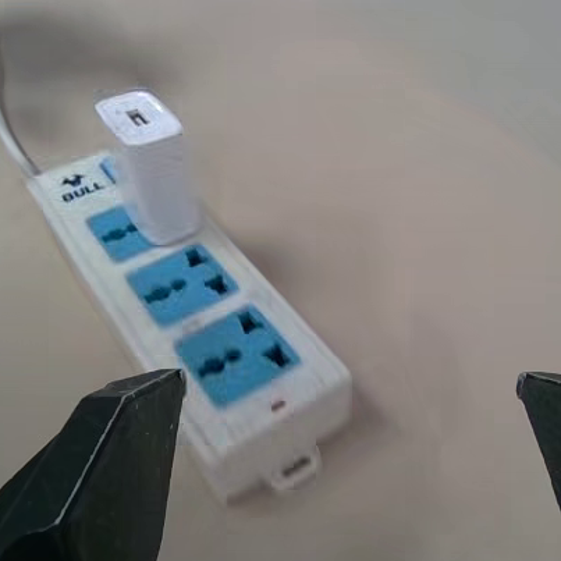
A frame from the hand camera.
the white charger at x=153, y=166 length estimate:
6 centimeters.
the white charger at x=153, y=166 z-depth:
20 centimeters.
